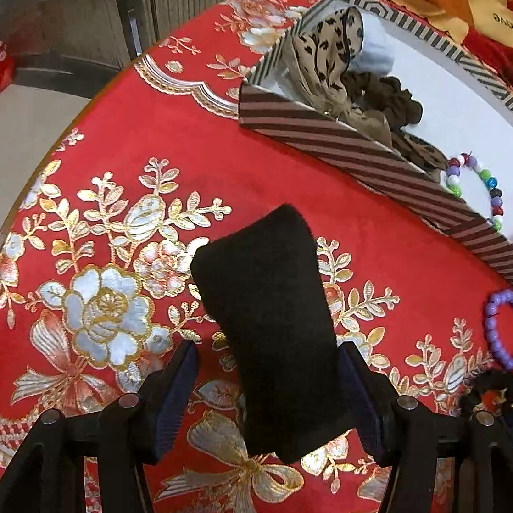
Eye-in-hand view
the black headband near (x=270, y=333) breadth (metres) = 0.044
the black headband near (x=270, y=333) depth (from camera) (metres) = 0.107
